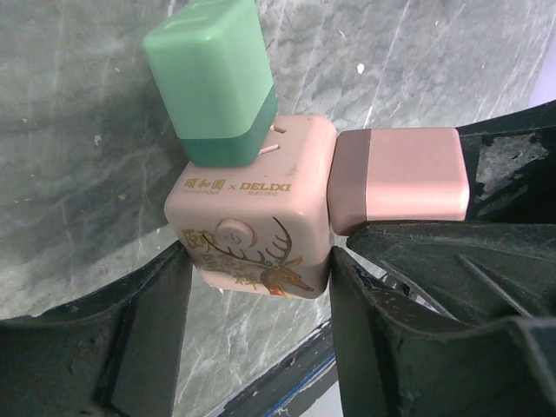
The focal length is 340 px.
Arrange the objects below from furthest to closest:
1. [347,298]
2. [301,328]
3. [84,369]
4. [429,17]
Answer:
[301,328]
[429,17]
[347,298]
[84,369]

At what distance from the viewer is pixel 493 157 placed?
140mm

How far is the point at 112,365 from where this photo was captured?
0.072 m

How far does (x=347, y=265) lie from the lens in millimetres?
118

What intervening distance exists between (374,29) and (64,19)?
0.578 ft

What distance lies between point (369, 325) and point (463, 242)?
0.162ft

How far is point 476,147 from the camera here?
0.139 m

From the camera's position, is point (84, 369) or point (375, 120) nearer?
point (84, 369)

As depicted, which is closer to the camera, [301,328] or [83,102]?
[83,102]

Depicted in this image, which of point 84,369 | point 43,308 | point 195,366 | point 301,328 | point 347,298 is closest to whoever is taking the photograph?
point 84,369

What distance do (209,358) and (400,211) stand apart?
0.172 metres

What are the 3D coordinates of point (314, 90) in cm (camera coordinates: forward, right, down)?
(19.7, 2.1, -7.0)

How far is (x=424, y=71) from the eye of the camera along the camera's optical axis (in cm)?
27.6

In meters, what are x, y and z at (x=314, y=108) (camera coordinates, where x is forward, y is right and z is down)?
(0.203, 0.022, -0.061)

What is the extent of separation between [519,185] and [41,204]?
0.194 meters

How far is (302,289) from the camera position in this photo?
0.132 metres

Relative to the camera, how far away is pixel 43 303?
137 mm

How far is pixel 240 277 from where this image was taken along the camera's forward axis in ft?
0.441

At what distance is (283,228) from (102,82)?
0.084m

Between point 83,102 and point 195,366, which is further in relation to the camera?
point 195,366

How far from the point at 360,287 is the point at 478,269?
0.047 m

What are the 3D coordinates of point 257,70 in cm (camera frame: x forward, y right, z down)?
(11.3, -0.7, -4.7)

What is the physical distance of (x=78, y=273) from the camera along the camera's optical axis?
0.142m
